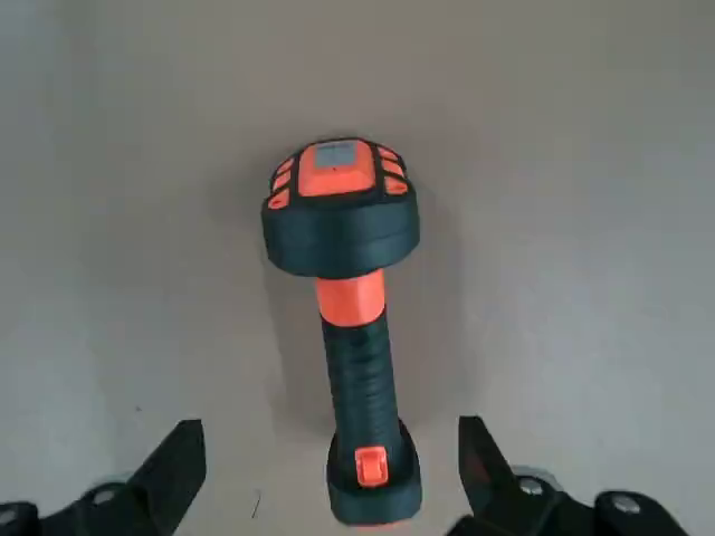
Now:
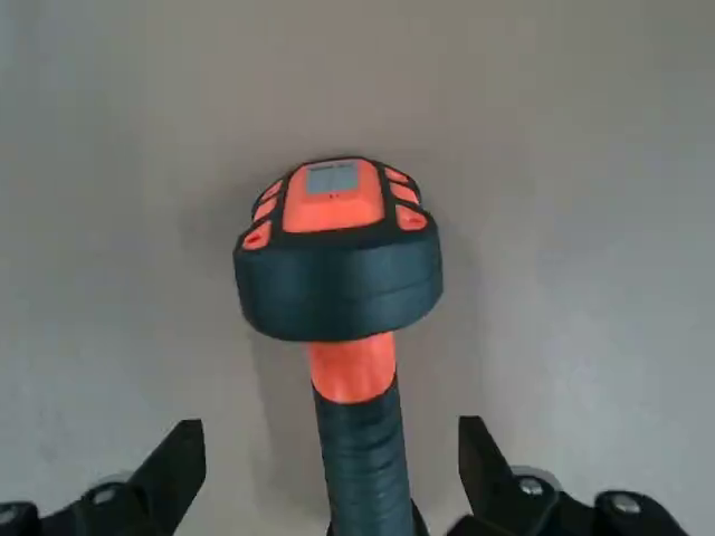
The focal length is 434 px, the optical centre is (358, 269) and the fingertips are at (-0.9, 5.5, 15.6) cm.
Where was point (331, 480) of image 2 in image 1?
[335, 388]
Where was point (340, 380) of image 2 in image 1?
[341, 308]
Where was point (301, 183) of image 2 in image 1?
[310, 159]
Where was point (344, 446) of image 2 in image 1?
[345, 359]
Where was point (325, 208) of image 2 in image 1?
[330, 178]
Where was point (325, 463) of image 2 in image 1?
[330, 376]
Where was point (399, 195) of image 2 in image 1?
[387, 169]
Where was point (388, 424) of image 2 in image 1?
[379, 343]
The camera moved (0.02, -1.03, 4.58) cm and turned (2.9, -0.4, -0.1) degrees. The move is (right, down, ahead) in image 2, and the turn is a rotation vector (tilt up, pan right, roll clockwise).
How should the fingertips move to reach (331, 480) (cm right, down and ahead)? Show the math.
Match in image 1: (335, 388)
Lens distortion: small
Corrected for the turn = (335, 388) rotated by (-2.9, 0.4, 0.1) degrees = (337, 412)
Shift in y = 412 - 480 = -68 px
Pixels from centre = 412 - 269 = 143 px
Depth = (focal length · move down - pixels from centre · move ahead) / shift = (434 · (-1.03) - 143 · 4.58) / (-68) = (-447.02 - 654.94) / (-68) = -1101.96 / (-68) = 16.2 cm
Right of the camera = (x - centre x) · depth / focal length = (331 - 358) · 16.2 / 434 = -1.0 cm
Down from the camera = (y - centre y) · depth / focal length = (480 - 269) · 16.2 / 434 = 7.9 cm
Offset = (right, down, depth) - fingertips = (-1.0, 7.9, 16.2) - (-0.9, 5.5, 15.6) = (-0.1, 2.4, 0.6) cm
Between the fingers? no
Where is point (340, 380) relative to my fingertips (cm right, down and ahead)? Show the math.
Match in image 1: (341, 308)
Lens distortion: small
Corrected for the turn = (341, 308) rotated by (-2.9, 0.4, 0.1) degrees = (344, 330)
Shift in y = 330 - 380 = -50 px
Pixels from centre = 330 - 269 = 61 px
Depth = (focal length · move down - pixels from centre · move ahead) / shift = (434 · (-1.03) - 61 · 4.58) / (-50) = (-447.02 - 279.38) / (-50) = -726.4 / (-50) = 14.5 cm
Right of the camera = (x - centre x) · depth / focal length = (340 - 358) · 14.5 / 434 = -0.6 cm
Down from the camera = (y - centre y) · depth / focal length = (380 - 269) · 14.5 / 434 = 3.7 cm
Offset = (right, down, depth) - fingertips = (-0.6, 3.7, 14.5) - (-0.9, 5.5, 15.6) = (0.3, -1.8, -1.1) cm
Between the fingers? no
